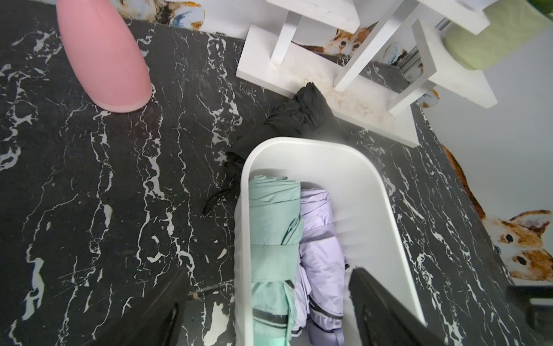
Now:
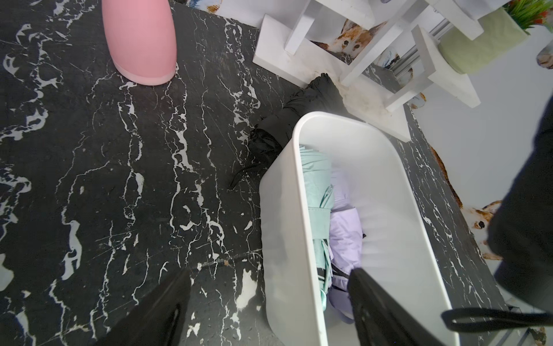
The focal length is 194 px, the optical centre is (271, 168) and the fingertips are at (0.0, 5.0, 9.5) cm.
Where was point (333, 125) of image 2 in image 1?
[301, 149]
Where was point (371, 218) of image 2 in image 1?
[354, 247]
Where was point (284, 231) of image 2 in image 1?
[243, 269]
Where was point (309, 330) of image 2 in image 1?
out of view
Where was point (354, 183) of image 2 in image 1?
[337, 207]
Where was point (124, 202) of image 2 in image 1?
[90, 236]
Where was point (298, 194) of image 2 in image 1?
[244, 236]
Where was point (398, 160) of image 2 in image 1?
[379, 182]
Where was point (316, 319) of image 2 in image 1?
out of view
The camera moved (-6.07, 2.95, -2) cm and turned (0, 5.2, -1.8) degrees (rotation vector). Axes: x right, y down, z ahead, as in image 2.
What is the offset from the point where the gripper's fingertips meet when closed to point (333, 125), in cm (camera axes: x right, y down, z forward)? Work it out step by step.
Match in image 1: (301, 149)
Lens distortion: small
Without the rotation = (301, 149) rotated by (0, -5.2, 1.8) degrees = (284, 150)
Parallax in x = 284 - 333 = -49 px
Pixels from centre = 284 - 271 = 13 px
Depth = (focal length * move right - pixels from centre * move ahead) / parallax = (194 * (-6.07) - 13 * (-2)) / (-49) = (-1177.58 - (-26)) / (-49) = -1151.58 / (-49) = 23.5 cm
Right of the camera ≈ 7.6 cm
Down from the camera ≈ -4.9 cm
From the fingertips = (right, down, depth) - fingertips = (7.6, -4.9, 23.5) - (0.0, 5.0, 9.5) = (7.6, -9.9, 14.0) cm
If I closed now, would that point be between the fingertips? no
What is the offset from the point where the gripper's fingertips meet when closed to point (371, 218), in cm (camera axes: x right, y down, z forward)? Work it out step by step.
Match in image 1: (354, 247)
Lens distortion: small
Without the rotation = (354, 247) rotated by (0, -5.2, 1.8) degrees = (331, 247)
Parallax in x = 331 - 371 = -40 px
Pixels from centre = 331 - 271 = 60 px
Depth = (focal length * move right - pixels from centre * move ahead) / parallax = (194 * (-6.07) - 60 * (-2)) / (-40) = (-1177.58 - (-120)) / (-40) = -1057.58 / (-40) = 26.4 cm
Right of the camera ≈ 13.7 cm
Down from the camera ≈ 6.4 cm
From the fingertips = (right, down, depth) - fingertips = (13.7, 6.4, 26.4) - (0.0, 5.0, 9.5) = (13.7, 1.4, 16.9) cm
If I closed now, would that point be between the fingertips? no
